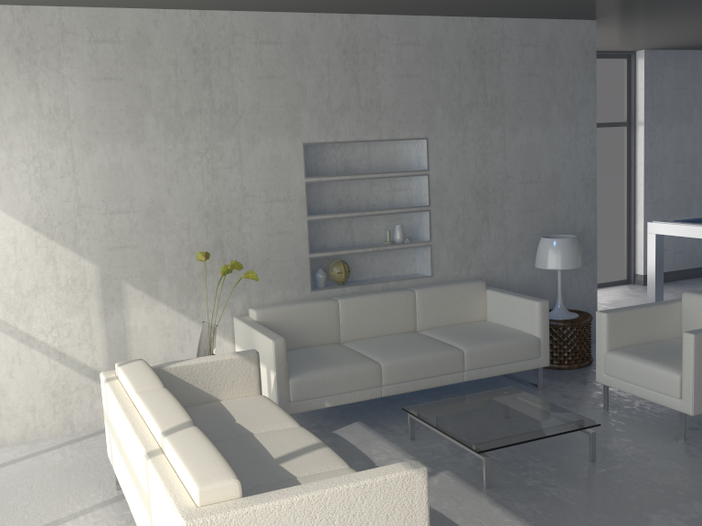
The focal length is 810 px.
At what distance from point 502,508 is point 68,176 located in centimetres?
304

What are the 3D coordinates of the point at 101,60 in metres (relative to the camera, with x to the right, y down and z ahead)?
(-1.46, -1.18, 4.75)

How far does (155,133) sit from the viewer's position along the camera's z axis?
4917mm

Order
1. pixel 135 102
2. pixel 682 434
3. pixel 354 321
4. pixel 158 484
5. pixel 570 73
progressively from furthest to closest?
pixel 570 73, pixel 354 321, pixel 135 102, pixel 682 434, pixel 158 484

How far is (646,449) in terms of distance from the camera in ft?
13.8

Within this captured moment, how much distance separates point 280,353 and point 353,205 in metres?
1.58

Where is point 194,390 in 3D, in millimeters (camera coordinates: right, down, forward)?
(-797, 648, 4124)

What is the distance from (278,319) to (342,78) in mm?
1643

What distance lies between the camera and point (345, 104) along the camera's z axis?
5.40 metres

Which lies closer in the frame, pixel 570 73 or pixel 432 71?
pixel 432 71

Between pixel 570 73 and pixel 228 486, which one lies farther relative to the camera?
pixel 570 73

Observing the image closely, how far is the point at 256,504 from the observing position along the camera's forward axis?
7.88 ft

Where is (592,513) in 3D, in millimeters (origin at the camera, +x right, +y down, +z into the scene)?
(1053, 1093, 3514)

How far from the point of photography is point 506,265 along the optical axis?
6.06 metres

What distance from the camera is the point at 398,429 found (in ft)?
15.4

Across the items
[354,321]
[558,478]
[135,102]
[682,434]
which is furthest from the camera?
[354,321]

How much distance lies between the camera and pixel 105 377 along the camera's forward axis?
390 cm

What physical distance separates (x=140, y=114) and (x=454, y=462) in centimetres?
272

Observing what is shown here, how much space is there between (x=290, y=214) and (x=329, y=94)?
2.72ft

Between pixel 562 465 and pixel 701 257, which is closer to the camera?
pixel 562 465

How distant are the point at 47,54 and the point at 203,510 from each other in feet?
10.6

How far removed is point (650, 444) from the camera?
4.27 m

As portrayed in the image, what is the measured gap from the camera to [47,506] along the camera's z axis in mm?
3878
